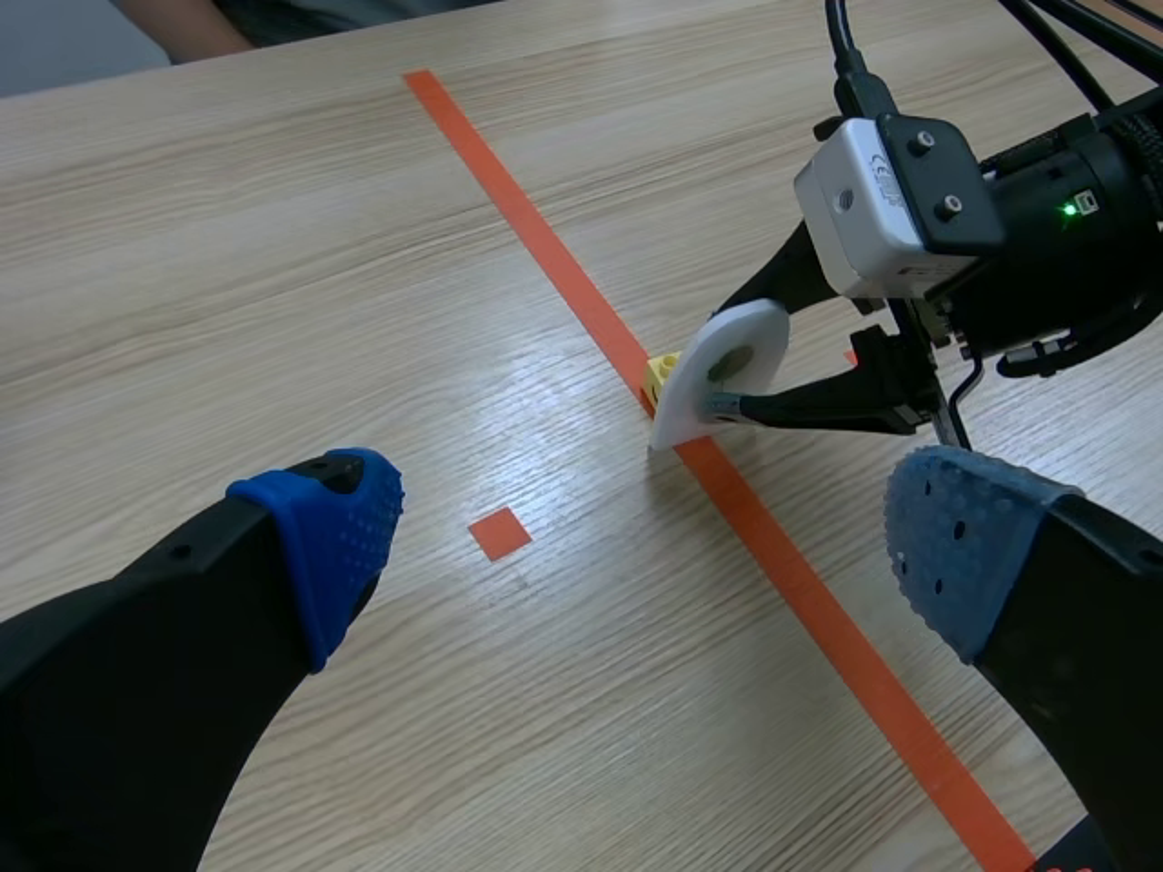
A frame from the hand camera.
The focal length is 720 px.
[request] Before I do anything, I need to know how wide the small orange-red tape square near (498, 535) is. Reply in plain English.
[reply] The span of the small orange-red tape square near (498, 535) from edge to edge is 1.9 centimetres.
[request] In this picture, how far from the camera is the disc near (733, 355)? Reply in plain English.
[reply] Along the camera's viewing axis, the disc near (733, 355) is 29.1 centimetres out.
